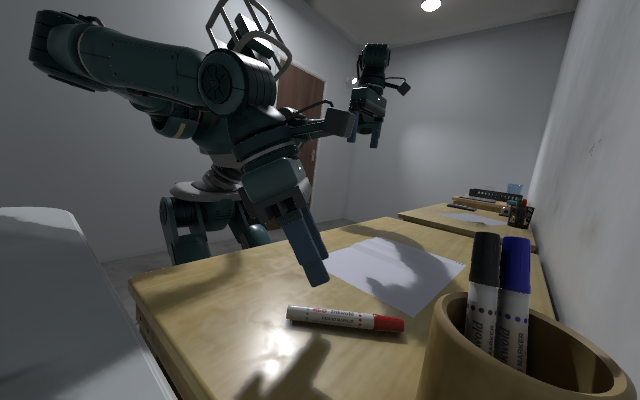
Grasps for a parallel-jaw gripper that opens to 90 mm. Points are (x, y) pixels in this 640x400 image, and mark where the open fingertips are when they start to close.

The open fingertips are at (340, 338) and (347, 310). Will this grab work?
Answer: Yes

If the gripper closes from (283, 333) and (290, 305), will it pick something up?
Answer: No

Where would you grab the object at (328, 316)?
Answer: [[373, 311], [374, 345]]

